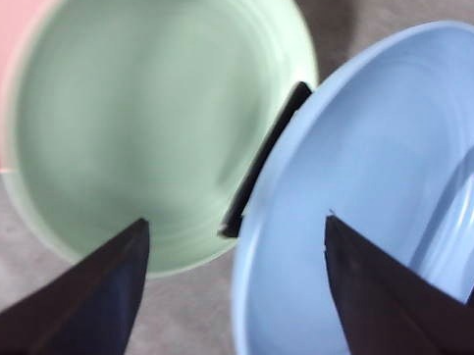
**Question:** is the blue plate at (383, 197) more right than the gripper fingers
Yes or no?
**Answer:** yes

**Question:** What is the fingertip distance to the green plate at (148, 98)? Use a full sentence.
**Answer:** The gap between the jaw tips and the green plate at (148, 98) is about 6.3 in.

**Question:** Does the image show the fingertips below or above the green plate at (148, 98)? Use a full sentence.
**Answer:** In the image, the fingertips are below the green plate at (148, 98).

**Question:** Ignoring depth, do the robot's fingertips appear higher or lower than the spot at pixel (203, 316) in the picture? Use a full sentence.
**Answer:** The robot's fingertips are higher in the picture.

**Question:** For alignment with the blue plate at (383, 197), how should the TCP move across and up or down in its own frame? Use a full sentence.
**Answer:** To center the blue plate at (383, 197) on the tool axis, the gripper moves 3.0 in right and 1.8 in down.

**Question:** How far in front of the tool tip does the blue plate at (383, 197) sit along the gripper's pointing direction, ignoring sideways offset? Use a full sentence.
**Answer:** Projected onto the approach axis, the distance from the fingertips to the blue plate at (383, 197) comes to 3.7 in.

